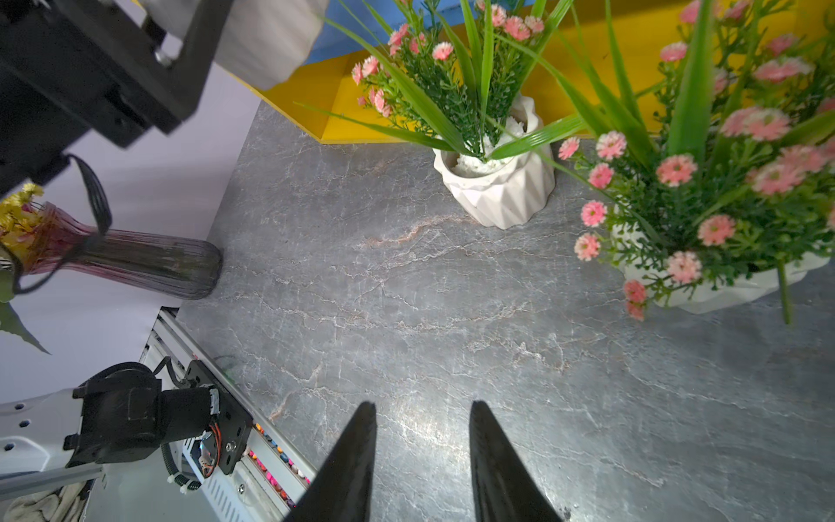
Q: Distance from the end of the fingers to the potted plant at [711, 220], please. Answer in cm.
A: 12.0 cm
Q: Distance from the end of the fingers to the white pot at [502, 196], please. Answer in cm.
A: 17.4 cm
